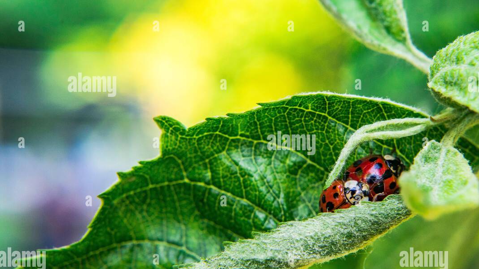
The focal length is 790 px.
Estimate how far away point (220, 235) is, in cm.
9.6
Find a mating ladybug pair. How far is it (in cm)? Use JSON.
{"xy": [363, 182], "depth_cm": 9.6}
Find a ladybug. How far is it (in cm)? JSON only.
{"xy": [376, 175], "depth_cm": 9.6}
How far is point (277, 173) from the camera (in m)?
0.095
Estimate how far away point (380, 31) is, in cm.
9.8
